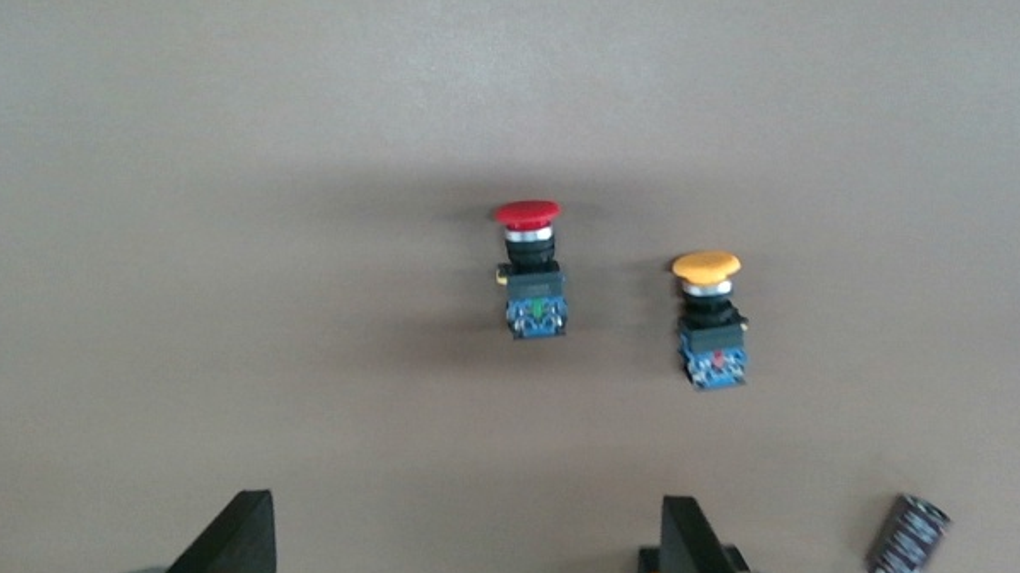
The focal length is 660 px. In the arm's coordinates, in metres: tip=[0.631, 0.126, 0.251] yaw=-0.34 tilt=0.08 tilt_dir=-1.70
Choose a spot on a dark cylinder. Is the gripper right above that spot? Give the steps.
Dark cylinder: at (913, 529)
Where the gripper would land: (489, 290)
Gap right in the picture: about 0.281 m
Gap up in the picture: about -0.166 m
Picture right, in the arm's axes = (cos(yaw), sin(yaw)) = (cos(-0.34), sin(-0.34)) = (0.943, -0.333)
Picture up, in the arm's axes = (-sin(yaw), cos(yaw)) = (0.333, 0.943)
Move = gap right * picture right + gap up * picture up = 0.281 * (0.943, -0.333) + (-0.166) * (0.333, 0.943) = (0.210, -0.250) m
Goal = tip + move = (0.631, 0.126) + (0.210, -0.250) = (0.841, -0.124) m
Length of the move = sqrt(0.210^2 + (-0.250)^2) = 0.326 m
Lined up (within 0.02 m)? 0.326 >= 0.02, so no
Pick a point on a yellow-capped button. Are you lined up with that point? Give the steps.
Yellow-capped button: at (708, 268)
Where the gripper would land: (489, 290)
Gap right in the picture: about 0.130 m
Gap up in the picture: about 0.016 m
Picture right, in the arm's axes = (cos(yaw), sin(yaw)) = (cos(-0.34), sin(-0.34)) = (0.943, -0.333)
Picture up, in the arm's axes = (-sin(yaw), cos(yaw)) = (0.333, 0.943)
Move = gap right * picture right + gap up * picture up = 0.130 * (0.943, -0.333) + 0.016 * (0.333, 0.943) = (0.128, -0.028) m
Goal = tip + move = (0.631, 0.126) + (0.128, -0.028) = (0.759, 0.098) m
Length of the move = sqrt(0.128^2 + (-0.028)^2) = 0.131 m
Lined up (within 0.02 m)? 0.131 >= 0.02, so no
